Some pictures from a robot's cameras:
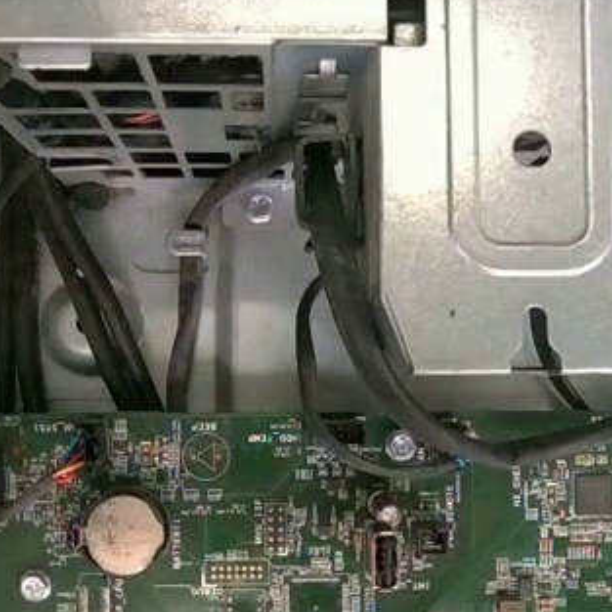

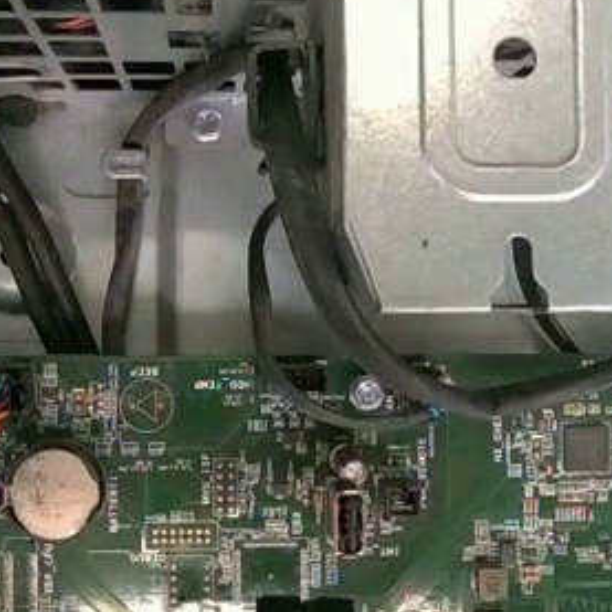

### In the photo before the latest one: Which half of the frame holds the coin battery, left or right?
left

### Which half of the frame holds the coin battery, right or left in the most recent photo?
left

